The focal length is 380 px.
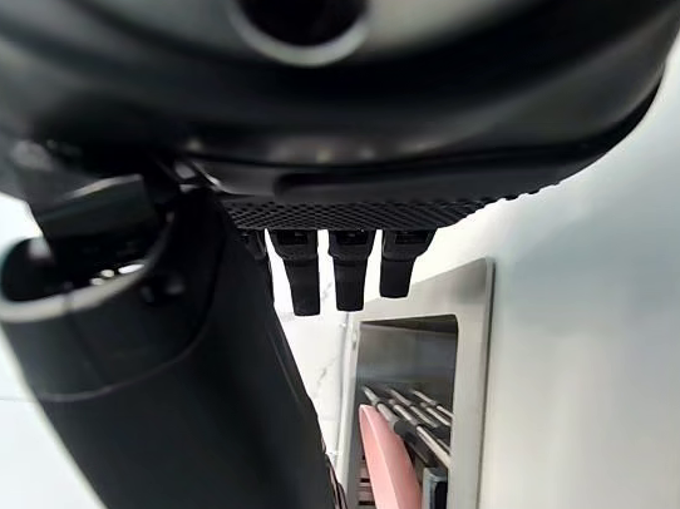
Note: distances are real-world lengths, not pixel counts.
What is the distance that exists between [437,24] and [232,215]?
52mm

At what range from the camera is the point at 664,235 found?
0.082m

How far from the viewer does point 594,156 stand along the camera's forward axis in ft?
0.209

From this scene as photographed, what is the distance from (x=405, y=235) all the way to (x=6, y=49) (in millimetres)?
103

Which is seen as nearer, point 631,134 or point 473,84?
point 473,84

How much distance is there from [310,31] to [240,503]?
0.237 ft

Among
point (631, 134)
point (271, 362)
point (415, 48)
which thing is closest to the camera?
point (415, 48)

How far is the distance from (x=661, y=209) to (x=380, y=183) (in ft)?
0.213

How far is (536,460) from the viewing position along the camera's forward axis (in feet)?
0.350

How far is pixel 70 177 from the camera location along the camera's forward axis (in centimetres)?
5.2

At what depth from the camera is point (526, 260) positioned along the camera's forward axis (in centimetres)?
12.4

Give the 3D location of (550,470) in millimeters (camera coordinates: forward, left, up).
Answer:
(102, -58, -59)

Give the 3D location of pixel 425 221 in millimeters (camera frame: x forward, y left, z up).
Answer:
(88, -20, 8)

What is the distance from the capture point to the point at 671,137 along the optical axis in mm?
83

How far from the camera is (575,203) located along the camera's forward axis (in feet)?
0.348

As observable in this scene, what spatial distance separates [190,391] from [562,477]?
0.324 feet

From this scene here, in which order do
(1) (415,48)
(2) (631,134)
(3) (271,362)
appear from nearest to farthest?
1. (1) (415,48)
2. (3) (271,362)
3. (2) (631,134)

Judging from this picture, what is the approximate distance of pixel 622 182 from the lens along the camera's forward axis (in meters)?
0.093

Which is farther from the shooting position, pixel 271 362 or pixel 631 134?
pixel 631 134

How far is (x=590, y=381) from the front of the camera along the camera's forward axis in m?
0.094

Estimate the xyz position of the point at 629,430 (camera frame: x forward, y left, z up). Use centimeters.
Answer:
(8.2, -6.4, -3.9)

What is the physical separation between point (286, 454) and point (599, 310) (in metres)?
0.082

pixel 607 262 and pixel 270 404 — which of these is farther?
pixel 607 262
